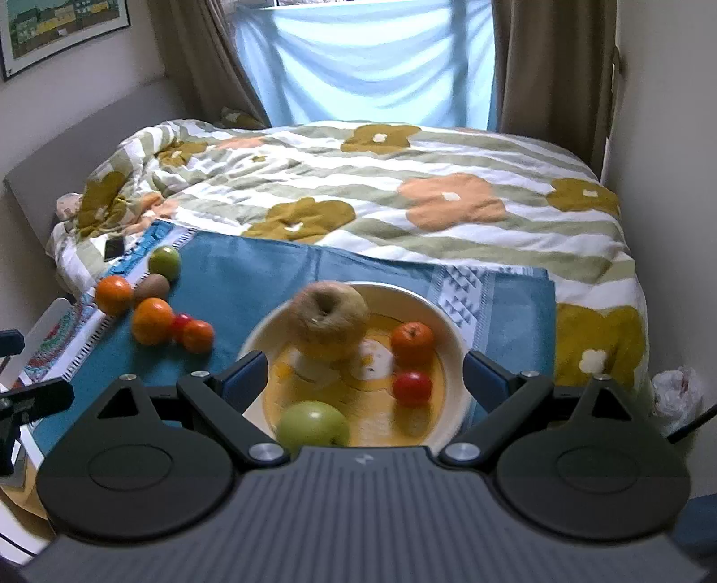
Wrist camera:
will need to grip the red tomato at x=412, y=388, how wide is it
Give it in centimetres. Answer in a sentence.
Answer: Width-wise, the red tomato at x=412, y=388 comes in at 3.3 centimetres.
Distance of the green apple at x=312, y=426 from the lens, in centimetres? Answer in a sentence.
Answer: From the viewpoint of this photo, the green apple at x=312, y=426 is 21.4 centimetres away.
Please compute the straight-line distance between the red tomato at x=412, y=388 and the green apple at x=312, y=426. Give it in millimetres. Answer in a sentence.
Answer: The segment joining the red tomato at x=412, y=388 and the green apple at x=312, y=426 has a length of 88 millimetres.
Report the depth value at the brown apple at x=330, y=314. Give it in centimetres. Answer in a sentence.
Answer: In this image, the depth of the brown apple at x=330, y=314 is roughly 27.8 centimetres.
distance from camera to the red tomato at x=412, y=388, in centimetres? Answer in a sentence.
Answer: The camera is separated from the red tomato at x=412, y=388 by 25.6 centimetres.
